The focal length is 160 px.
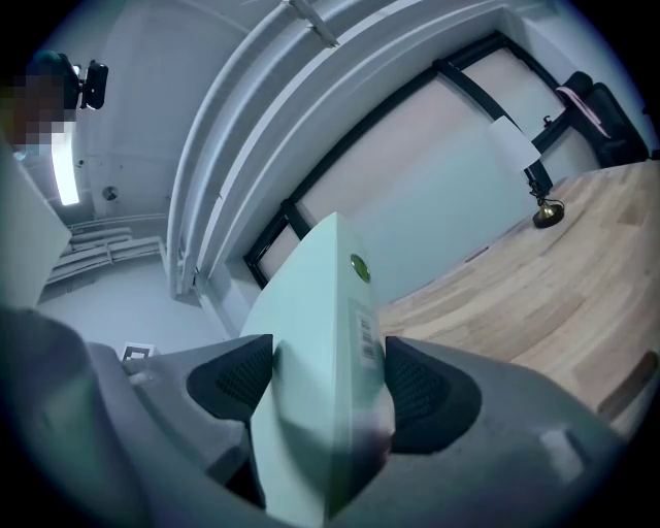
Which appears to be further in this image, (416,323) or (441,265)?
(441,265)

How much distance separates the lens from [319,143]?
0.86 metres

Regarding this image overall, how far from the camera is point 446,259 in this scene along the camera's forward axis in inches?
33.75

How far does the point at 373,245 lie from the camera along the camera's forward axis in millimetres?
1067

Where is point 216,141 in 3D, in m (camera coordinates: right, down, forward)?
(-0.741, -0.792, 0.738)

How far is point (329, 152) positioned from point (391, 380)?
4.103 ft

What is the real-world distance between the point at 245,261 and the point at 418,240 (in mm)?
1719

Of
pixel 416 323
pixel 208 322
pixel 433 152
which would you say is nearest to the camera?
pixel 416 323

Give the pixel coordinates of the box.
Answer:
(319,361)

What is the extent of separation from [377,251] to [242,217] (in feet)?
3.60

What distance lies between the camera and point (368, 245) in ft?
3.56

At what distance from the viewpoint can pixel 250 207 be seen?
1104 mm

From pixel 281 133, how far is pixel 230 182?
19.37 inches

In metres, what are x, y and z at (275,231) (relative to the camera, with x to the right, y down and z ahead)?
(-0.485, -0.281, 1.376)

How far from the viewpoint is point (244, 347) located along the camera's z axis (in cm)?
6.4

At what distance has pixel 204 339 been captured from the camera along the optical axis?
63.90 inches

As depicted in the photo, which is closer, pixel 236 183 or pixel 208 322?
pixel 236 183

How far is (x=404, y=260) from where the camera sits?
3.244 ft
